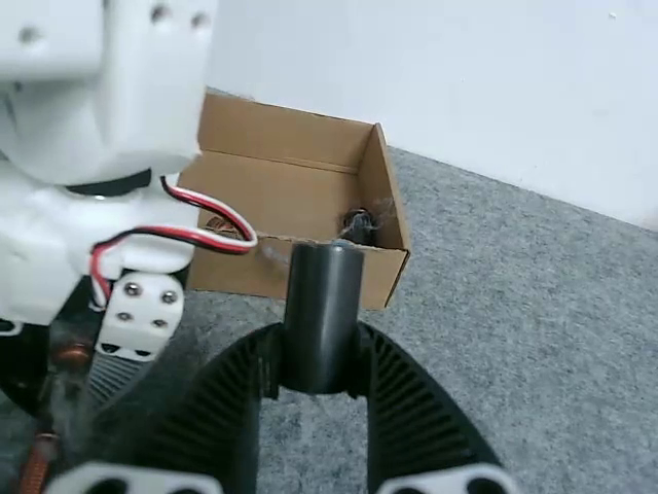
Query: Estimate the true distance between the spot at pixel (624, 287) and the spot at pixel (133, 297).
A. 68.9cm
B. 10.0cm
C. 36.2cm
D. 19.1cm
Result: C
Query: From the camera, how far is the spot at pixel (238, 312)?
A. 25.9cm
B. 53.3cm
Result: A
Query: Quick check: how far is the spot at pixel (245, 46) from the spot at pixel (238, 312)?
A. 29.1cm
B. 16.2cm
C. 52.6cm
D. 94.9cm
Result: A
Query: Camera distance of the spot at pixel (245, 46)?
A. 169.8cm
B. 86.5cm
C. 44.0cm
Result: C
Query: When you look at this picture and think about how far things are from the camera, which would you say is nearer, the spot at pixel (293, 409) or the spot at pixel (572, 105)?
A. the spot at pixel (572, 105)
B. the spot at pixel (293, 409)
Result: B
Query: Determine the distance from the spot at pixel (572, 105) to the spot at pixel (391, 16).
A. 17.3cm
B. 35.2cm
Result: A
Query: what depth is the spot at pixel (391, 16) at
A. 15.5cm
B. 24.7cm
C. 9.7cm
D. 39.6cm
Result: D
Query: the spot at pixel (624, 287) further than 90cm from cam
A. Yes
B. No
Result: B
